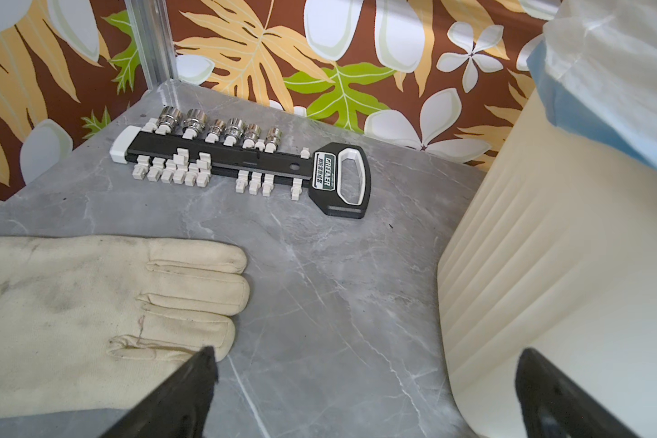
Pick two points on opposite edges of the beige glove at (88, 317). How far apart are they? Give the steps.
Physical size: about 13.7 cm
Edge pixels: (88, 236), (90, 408)
Apparent size = sqrt((90 - 88)^2 + (408 - 236)^2) = 172 px
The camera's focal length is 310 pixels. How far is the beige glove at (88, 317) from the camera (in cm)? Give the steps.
Distance from the camera = focal length * physical size / apparent size = 310 * 13.7 / 172 = 24.7 cm
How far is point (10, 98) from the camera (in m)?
0.33
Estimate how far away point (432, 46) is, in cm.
45.6
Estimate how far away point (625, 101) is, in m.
0.12
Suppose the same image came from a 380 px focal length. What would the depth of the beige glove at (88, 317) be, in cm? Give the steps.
Distance from the camera = focal length * physical size / apparent size = 380 * 13.7 / 172 = 30.3 cm
